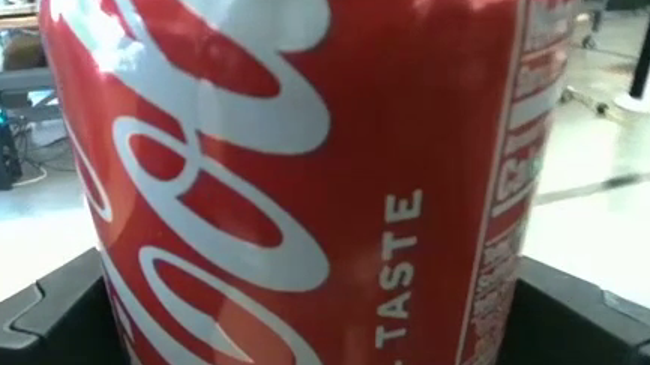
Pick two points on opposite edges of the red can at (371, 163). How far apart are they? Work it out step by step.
Actual size ≈ 5.3 cm
Endpoints: (77, 163), (541, 163)
Apparent size = 541 - 77 = 464 px
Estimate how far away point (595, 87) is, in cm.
330.8
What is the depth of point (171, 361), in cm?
6.1
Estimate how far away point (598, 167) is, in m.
2.32
